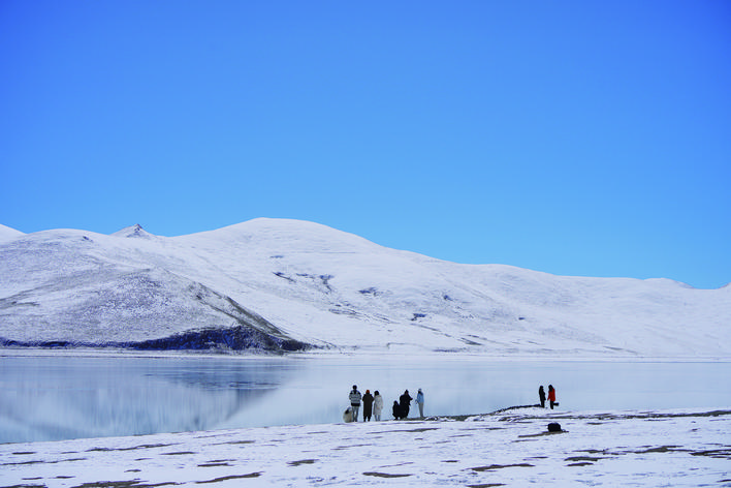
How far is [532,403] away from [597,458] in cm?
2789

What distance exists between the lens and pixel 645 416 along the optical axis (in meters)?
28.2

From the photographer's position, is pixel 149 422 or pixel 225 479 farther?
pixel 149 422

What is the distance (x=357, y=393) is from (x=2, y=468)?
17470 millimetres

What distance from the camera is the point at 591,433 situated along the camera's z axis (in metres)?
21.4

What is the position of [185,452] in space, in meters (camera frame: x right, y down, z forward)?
(-5.77, 6.66, 20.39)

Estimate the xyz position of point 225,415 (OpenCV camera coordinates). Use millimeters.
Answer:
(-7583, 9262, 34500)

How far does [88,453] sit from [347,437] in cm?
887

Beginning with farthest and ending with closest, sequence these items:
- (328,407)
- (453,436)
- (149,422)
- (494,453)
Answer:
(328,407)
(149,422)
(453,436)
(494,453)

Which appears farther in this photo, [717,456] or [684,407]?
[684,407]

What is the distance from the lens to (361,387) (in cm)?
5184

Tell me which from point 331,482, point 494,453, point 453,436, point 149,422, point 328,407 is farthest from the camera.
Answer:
point 328,407

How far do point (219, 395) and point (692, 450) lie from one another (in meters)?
33.8

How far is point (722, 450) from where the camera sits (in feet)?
50.6

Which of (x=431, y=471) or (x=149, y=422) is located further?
(x=149, y=422)

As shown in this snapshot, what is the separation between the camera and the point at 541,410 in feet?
111

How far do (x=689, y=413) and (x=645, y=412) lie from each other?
7.35 ft

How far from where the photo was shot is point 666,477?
12.1 meters

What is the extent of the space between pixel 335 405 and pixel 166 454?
2035cm

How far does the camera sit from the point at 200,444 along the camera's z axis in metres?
22.6

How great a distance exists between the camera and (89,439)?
24703mm

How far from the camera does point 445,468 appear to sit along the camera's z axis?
15.1 m

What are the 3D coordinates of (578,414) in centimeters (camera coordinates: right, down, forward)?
(1052, 838, 3141)
